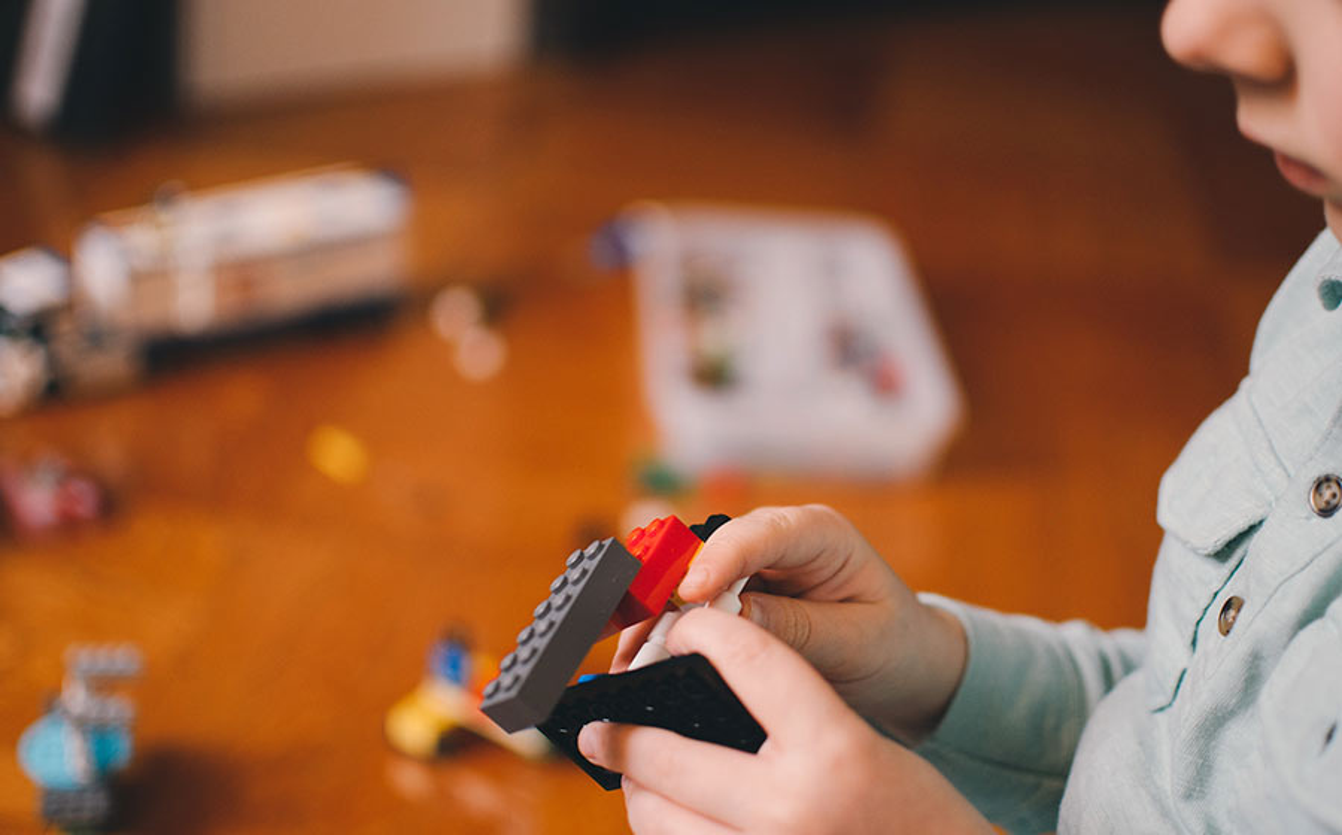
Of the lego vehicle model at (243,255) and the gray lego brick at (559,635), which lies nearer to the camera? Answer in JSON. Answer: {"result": "gray lego brick"}
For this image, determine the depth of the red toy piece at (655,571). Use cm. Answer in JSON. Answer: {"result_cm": 40.2}
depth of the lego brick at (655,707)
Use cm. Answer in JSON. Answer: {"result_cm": 38.8}
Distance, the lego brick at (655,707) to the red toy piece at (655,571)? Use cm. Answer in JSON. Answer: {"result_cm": 3.2}
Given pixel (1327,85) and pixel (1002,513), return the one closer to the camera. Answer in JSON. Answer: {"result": "pixel (1327,85)"}
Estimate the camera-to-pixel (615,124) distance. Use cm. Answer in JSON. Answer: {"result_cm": 113.2}
